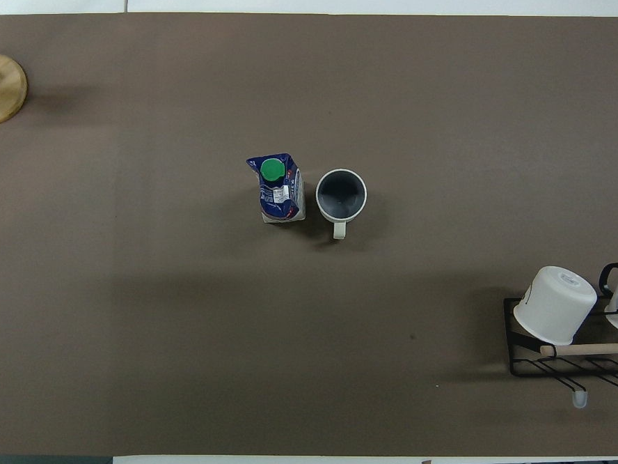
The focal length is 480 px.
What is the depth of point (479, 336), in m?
0.84
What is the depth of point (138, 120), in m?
0.88
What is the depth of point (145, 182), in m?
0.86
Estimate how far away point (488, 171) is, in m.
0.87
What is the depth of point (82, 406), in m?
0.81
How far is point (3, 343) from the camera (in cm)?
83.1
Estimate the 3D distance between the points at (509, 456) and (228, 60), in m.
0.86
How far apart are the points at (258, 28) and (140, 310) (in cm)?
55.6
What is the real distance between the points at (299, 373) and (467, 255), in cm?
36.0
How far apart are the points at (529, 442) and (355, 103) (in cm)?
66.5
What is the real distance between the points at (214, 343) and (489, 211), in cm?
54.2
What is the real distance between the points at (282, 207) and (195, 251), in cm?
25.6
